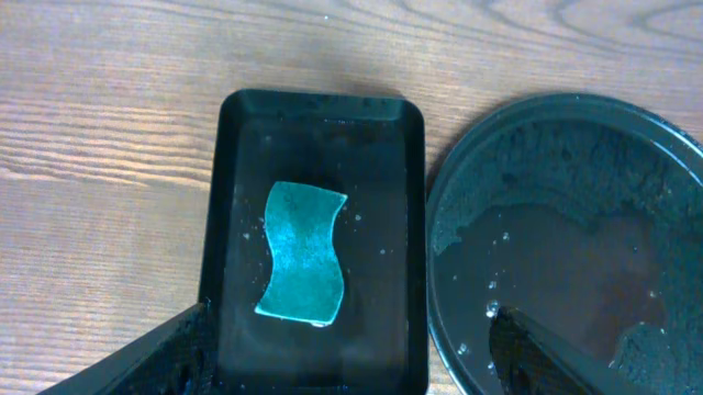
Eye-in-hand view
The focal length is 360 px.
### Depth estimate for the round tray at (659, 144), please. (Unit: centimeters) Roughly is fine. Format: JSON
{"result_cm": 38}

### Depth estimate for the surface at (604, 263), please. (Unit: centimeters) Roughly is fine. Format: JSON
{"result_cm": 35}

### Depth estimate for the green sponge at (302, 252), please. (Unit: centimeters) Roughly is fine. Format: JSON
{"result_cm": 30}

